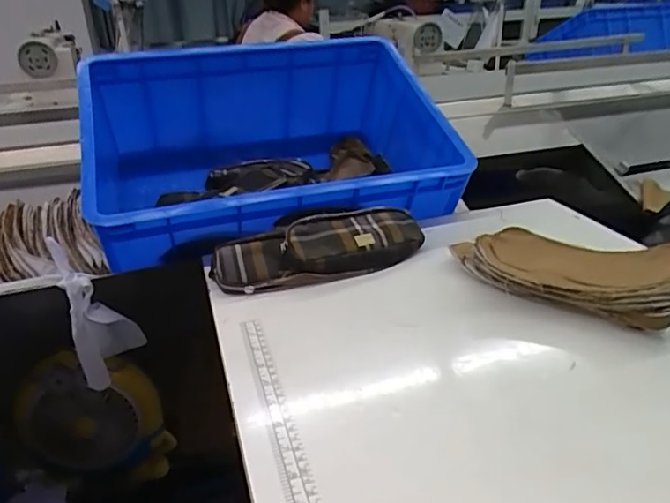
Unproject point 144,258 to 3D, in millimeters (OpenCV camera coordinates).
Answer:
(-244, 8, 648)

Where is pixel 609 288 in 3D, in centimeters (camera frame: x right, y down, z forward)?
(26.0, 3.5, 49.8)

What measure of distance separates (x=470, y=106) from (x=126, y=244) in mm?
869

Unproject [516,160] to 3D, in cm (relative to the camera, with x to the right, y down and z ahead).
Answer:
(37.1, -18.7, 106.9)

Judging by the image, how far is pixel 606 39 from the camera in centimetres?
157.5

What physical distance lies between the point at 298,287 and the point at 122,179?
0.449 metres

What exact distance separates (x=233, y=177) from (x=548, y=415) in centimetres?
60.4

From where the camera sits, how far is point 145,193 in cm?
84.5

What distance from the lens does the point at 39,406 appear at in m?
0.808

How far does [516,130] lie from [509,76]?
0.401 feet

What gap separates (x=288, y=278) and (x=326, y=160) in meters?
0.411

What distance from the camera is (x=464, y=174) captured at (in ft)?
2.350

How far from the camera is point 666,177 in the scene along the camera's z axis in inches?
42.57

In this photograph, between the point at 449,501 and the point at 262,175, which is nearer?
the point at 449,501

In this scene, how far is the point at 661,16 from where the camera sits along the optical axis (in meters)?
1.734

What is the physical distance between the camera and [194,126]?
875 millimetres

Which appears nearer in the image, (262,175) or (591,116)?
(262,175)

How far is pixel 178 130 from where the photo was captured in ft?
2.863

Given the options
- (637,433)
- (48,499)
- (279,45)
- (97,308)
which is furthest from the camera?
(279,45)

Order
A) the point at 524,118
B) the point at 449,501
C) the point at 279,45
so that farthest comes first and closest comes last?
the point at 524,118
the point at 279,45
the point at 449,501

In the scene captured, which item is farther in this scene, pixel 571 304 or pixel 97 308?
pixel 97 308

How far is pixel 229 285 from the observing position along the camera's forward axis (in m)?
0.569

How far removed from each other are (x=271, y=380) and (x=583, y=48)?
1.540 metres
